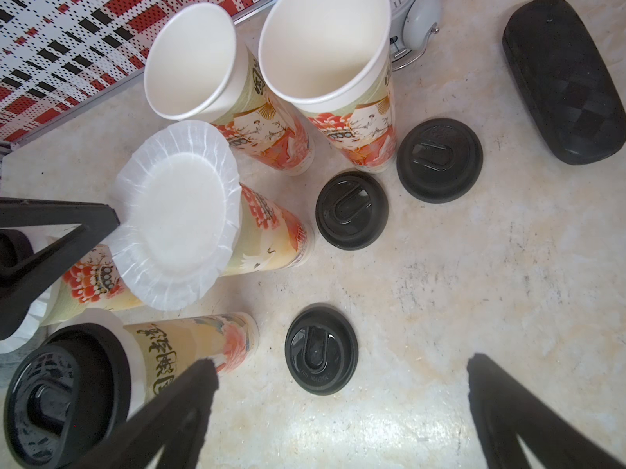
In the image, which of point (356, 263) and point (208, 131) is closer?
point (208, 131)

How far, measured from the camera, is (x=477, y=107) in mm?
275

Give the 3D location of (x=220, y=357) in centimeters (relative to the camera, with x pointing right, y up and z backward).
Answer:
(-9.3, -11.7, -28.1)

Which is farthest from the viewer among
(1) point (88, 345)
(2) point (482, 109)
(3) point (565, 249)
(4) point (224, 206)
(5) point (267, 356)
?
(5) point (267, 356)

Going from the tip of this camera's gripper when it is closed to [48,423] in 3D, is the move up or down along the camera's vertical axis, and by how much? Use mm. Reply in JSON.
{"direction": "down", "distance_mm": 64}

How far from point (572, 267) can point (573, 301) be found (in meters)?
0.030

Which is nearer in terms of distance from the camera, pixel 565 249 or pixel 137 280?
pixel 137 280

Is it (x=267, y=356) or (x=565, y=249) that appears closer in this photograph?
(x=565, y=249)

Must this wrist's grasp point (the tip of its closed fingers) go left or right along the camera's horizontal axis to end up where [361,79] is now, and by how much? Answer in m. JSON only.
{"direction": "right", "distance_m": 0.019}

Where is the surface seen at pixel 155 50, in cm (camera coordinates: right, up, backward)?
(-12.7, 14.0, -22.6)

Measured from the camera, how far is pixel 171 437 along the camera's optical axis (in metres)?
0.082

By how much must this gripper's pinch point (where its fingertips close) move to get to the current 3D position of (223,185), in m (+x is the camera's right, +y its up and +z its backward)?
(-0.067, 0.079, -0.081)

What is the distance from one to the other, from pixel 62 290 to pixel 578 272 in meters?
0.478

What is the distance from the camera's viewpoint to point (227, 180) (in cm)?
17.3

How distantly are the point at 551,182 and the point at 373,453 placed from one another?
12.63 inches

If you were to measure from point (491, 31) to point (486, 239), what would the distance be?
22.4 centimetres

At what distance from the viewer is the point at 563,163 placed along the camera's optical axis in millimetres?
237

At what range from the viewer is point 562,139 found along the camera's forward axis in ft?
0.705

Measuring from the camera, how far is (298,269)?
33.9 centimetres

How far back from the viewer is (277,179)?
1.211ft

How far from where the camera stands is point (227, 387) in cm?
36.1

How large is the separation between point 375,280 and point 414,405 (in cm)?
12.6

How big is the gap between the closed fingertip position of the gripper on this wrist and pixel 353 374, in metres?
0.226

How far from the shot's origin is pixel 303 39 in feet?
0.655

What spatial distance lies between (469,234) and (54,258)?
1.098 ft

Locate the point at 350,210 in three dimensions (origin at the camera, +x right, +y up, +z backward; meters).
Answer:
(0.045, 0.027, -0.304)

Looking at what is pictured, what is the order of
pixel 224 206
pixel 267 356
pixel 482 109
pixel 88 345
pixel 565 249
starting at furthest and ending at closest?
pixel 267 356 → pixel 482 109 → pixel 565 249 → pixel 88 345 → pixel 224 206
